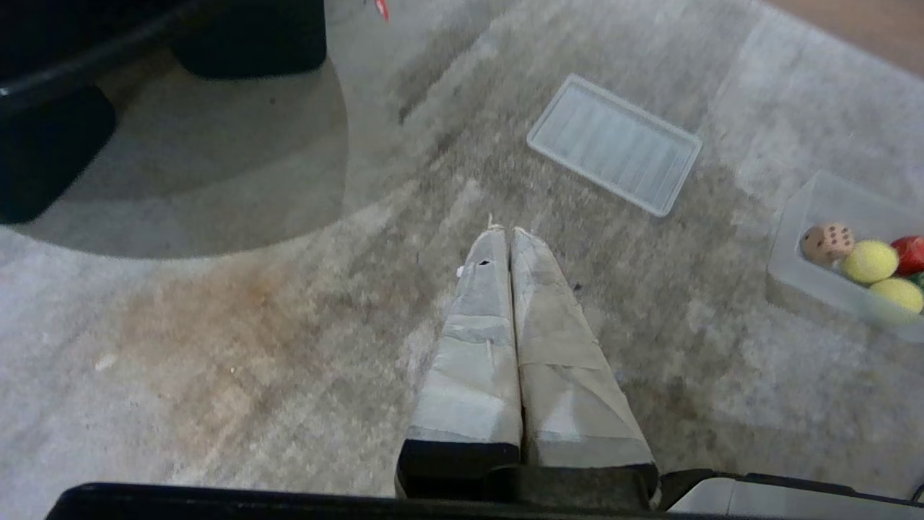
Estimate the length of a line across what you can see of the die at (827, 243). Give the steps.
Real size ≈ 6.3 cm
Edge pixels: (817, 225), (837, 259)
Size in pixels = sqrt((837 - 817)^2 + (259 - 225)^2) = 39 px
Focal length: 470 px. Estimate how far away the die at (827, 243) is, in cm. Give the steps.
Distance = focal length * real size / size in pixels = 470 * 6.3 / 39 = 75.9 cm
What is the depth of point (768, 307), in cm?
72.7
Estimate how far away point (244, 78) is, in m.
0.822
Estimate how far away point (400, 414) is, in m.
0.638
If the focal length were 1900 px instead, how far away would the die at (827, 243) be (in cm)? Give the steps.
Distance = focal length * real size / size in pixels = 1900 * 6.3 / 39 = 306.9 cm
